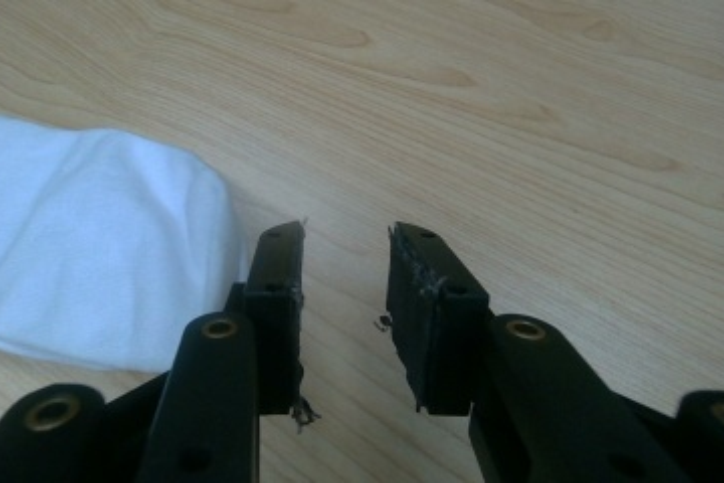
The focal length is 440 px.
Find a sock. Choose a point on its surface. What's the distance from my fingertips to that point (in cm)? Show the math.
Where the fingertips would meet: pixel (337, 266), depth ≈ 11.2 cm
Sock: pixel (49, 242), depth ≈ 15.9 cm
Forward = object depth − fingertip depth = 15.9 − 11.2 = 4.7 cm
Right of the fingertips ≈ -10.2 cm
Down from the fingertips ≈ -0.6 cm
Total distance = √(forward² + right² + down²) = √(4.7² + (-10.2)² + (-0.6)²) = 11.2 cm
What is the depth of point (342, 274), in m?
0.154
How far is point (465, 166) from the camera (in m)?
0.171
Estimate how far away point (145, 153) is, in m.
0.165
